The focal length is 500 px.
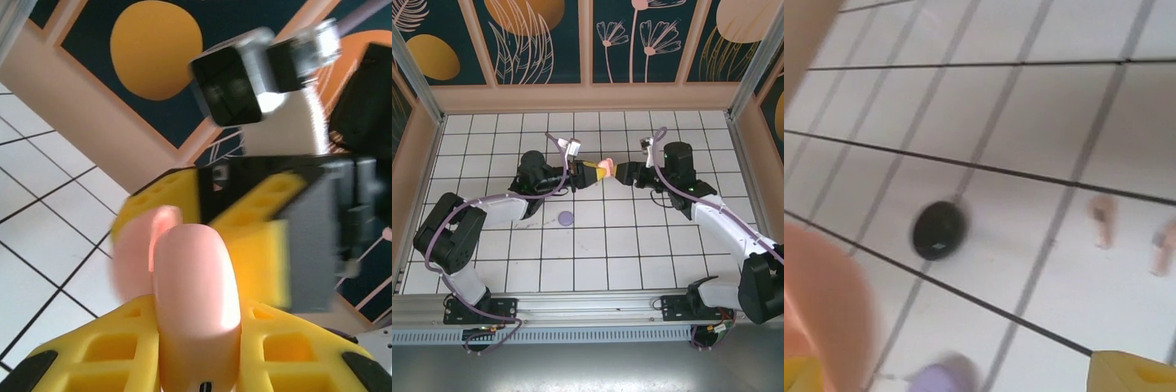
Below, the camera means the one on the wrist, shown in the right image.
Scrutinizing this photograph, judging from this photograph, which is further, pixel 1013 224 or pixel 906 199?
pixel 906 199

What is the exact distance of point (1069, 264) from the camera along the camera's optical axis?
326mm

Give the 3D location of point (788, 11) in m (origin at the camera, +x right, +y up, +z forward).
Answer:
(-0.295, 0.283, 0.743)

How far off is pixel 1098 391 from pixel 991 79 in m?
0.39

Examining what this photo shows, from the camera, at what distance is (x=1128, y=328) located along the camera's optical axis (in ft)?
0.94

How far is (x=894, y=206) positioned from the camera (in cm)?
45.8

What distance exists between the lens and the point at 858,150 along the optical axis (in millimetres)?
536

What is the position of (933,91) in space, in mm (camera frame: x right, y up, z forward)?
(-47, 105, 500)

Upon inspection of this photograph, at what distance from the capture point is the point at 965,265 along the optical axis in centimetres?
37.8

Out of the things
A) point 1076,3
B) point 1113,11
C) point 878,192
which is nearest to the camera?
point 1113,11

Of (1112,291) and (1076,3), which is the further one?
(1076,3)

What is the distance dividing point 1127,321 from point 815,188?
0.39m

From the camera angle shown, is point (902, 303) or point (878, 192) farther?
point (878, 192)

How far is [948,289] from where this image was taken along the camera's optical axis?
37.7 centimetres

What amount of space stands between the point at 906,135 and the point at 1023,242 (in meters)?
0.20

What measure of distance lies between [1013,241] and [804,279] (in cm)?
27.2

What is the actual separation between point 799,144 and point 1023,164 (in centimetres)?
36.3

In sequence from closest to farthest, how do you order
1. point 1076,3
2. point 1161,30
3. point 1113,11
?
point 1161,30 < point 1113,11 < point 1076,3

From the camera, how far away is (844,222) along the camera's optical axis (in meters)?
0.49

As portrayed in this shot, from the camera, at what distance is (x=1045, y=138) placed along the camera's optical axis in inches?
15.14

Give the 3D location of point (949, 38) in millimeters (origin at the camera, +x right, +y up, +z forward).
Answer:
(-32, 165, 521)

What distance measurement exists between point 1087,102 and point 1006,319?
0.552ft

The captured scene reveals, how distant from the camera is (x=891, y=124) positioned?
1.701 ft
